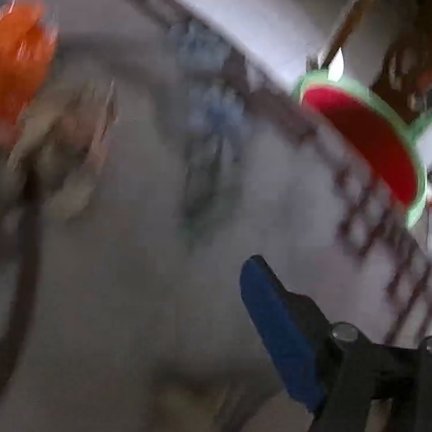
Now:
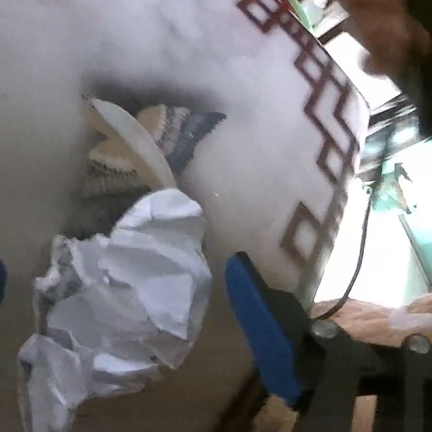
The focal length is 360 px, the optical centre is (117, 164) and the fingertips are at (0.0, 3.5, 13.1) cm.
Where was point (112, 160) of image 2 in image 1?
out of view
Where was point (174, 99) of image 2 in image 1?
[241, 374]
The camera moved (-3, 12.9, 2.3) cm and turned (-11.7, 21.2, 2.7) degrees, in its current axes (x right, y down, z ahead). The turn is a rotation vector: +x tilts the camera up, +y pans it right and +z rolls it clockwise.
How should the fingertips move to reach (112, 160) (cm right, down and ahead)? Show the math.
Same point in image 1: out of view, so can't triangulate
Depth: about 17.7 cm
Right of the camera = (x - centre x) * depth / focal length = (112 - 117) * 17.7 / 360 = -0.2 cm
Down from the camera = (y - centre y) * depth / focal length = (160 - 164) * 17.7 / 360 = -0.2 cm
From the fingertips = (right, down, depth) - fingertips = (-0.2, -0.2, 17.7) - (0.0, 3.5, 13.1) = (-0.2, -3.7, 4.6) cm
Between the fingers? no
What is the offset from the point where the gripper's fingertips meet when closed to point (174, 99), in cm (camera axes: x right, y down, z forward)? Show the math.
Same point in image 1: (241, 374)
Lens distortion: too large to triangulate
Depth: about 20.7 cm
Right of the camera = (x - centre x) * depth / focal length = (174 - 117) * 20.7 / 360 = 3.3 cm
Down from the camera = (y - centre y) * depth / focal length = (99 - 164) * 20.7 / 360 = -3.7 cm
From the fingertips = (right, down, depth) - fingertips = (3.3, -3.7, 20.7) - (0.0, 3.5, 13.1) = (3.3, -7.2, 7.6) cm
Between the fingers? no
